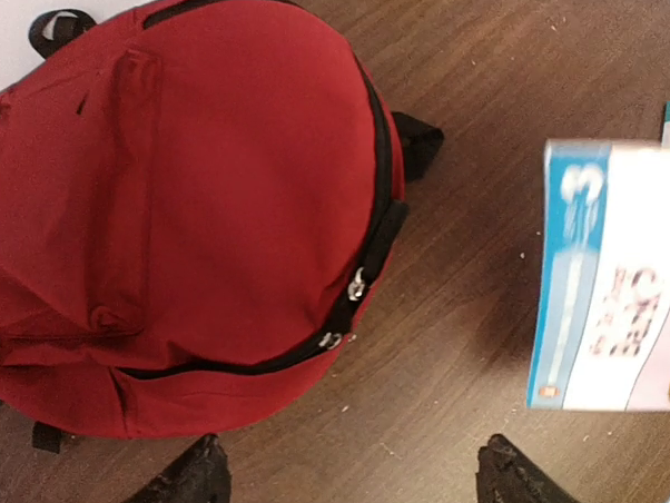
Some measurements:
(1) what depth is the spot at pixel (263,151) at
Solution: The z-distance from the camera to the spot at pixel (263,151) is 22.5 cm.
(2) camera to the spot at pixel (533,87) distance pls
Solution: Measured from the camera, the spot at pixel (533,87) is 26.1 cm away.
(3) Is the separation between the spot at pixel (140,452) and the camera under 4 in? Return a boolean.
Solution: false
